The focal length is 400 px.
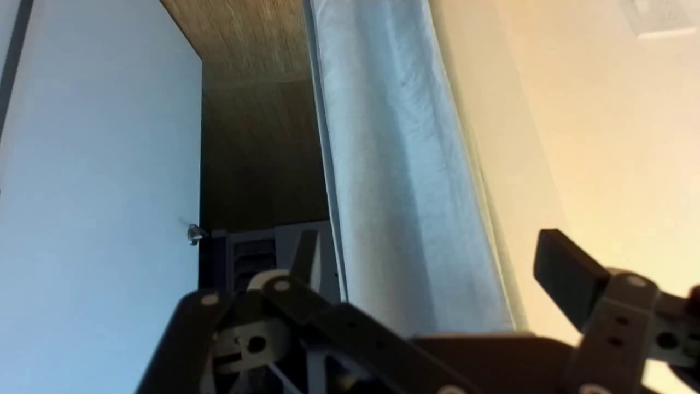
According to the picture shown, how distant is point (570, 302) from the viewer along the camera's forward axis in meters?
0.14

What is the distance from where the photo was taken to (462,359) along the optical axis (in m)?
0.09

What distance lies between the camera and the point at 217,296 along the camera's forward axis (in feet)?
0.36

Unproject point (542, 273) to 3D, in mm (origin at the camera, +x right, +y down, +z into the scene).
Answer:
(74, 29, 157)

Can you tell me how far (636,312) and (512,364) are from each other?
3.5cm

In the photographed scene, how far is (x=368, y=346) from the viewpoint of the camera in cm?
8.5

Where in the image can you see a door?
(110,180)

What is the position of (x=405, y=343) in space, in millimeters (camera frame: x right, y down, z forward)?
(11, 30, 83)

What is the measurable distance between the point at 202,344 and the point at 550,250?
0.406ft

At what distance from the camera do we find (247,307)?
0.11 m

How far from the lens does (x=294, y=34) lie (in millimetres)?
2926

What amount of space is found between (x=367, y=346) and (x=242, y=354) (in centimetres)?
4.6

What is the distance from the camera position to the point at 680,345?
4.42 inches

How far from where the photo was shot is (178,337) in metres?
0.09

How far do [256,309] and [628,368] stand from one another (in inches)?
3.45
